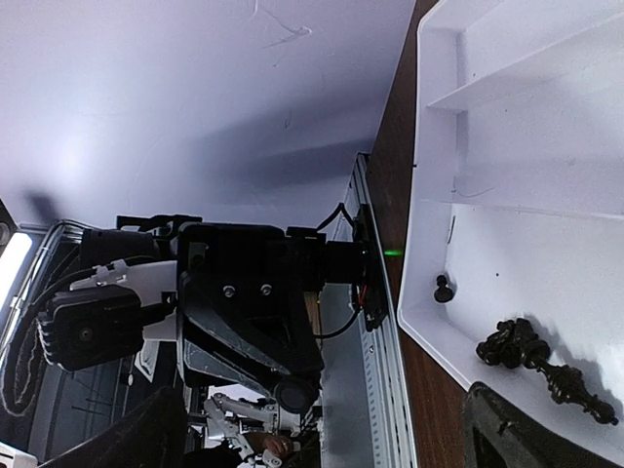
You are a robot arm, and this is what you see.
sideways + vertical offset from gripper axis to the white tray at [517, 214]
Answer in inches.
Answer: right by 4.9, up by 0.9
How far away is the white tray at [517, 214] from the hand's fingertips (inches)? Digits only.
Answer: 6.7
